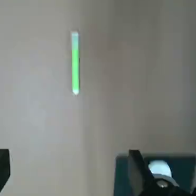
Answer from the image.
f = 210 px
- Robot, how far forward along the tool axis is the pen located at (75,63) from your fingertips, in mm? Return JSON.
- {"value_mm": 299}
